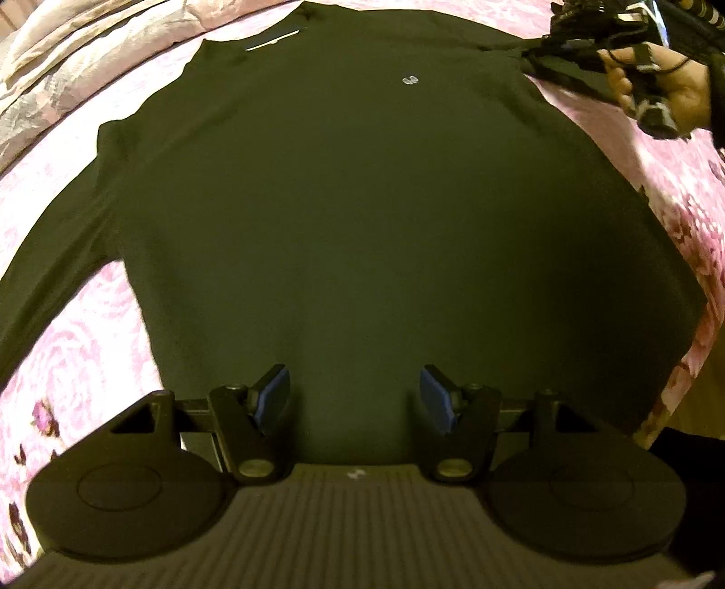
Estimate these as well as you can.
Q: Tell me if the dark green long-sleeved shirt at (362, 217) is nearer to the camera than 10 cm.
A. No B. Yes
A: A. No
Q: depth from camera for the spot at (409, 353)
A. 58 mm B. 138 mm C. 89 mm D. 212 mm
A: D. 212 mm
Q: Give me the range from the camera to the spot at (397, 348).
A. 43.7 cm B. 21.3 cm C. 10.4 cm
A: B. 21.3 cm
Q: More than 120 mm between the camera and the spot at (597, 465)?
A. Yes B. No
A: B. No
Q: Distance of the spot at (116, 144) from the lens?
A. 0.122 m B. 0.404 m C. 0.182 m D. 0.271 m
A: D. 0.271 m
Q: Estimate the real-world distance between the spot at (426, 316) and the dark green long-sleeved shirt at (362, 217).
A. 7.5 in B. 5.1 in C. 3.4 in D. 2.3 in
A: C. 3.4 in
